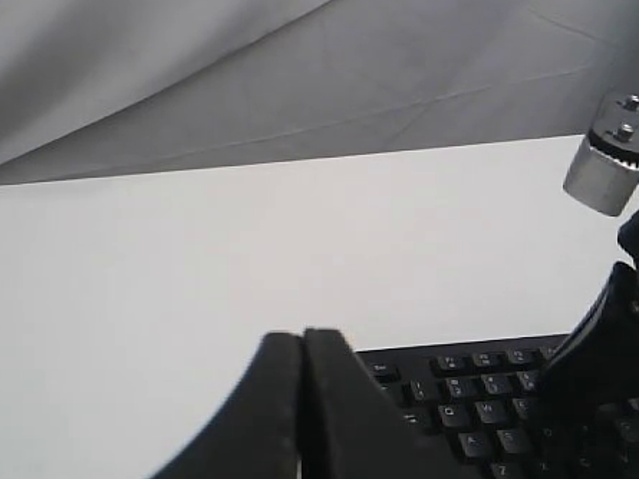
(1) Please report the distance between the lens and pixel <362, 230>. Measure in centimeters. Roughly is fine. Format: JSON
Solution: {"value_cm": 54}
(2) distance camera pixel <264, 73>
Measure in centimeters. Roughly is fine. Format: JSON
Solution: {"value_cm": 97}
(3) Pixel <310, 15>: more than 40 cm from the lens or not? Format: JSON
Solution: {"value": true}
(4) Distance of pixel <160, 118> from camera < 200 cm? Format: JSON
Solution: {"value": true}
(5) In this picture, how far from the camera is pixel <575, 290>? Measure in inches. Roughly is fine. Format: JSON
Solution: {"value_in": 19}
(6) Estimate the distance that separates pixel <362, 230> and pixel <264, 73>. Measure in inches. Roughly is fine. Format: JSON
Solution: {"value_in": 19}
